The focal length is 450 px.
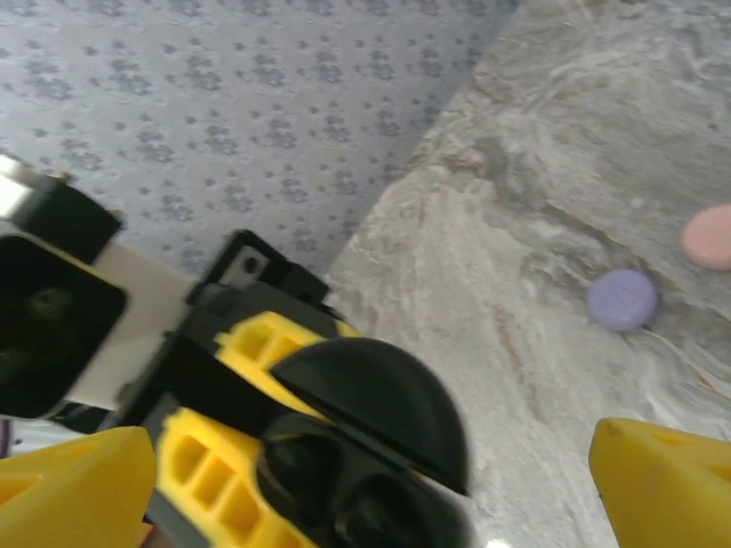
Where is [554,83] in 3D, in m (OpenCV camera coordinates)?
(0.223, -0.227, 0.526)

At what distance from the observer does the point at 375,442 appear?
0.277ft

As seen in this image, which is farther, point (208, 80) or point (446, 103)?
point (446, 103)

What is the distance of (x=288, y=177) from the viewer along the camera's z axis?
2.253 feet

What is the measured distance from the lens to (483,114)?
597mm

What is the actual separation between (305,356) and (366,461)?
2.3 centimetres

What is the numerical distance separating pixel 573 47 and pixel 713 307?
36.9 centimetres

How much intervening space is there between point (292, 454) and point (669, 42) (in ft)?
1.75

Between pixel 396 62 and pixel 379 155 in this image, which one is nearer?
pixel 396 62

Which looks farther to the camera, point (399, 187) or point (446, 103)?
point (446, 103)

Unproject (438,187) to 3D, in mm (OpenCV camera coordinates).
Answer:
(95, -116, 598)

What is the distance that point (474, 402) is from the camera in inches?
16.24

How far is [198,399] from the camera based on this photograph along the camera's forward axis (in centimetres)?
14.5

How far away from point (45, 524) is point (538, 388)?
14.51 inches

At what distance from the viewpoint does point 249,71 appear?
0.60 metres

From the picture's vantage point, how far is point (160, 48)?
0.55 meters

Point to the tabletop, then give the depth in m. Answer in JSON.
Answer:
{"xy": [515, 171], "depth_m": 0.507}

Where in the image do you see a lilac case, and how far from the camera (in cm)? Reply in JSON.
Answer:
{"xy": [623, 299], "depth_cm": 33.6}

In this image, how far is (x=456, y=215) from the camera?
54.6 cm

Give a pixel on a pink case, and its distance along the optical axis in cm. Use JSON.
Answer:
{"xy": [711, 235], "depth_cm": 31.3}
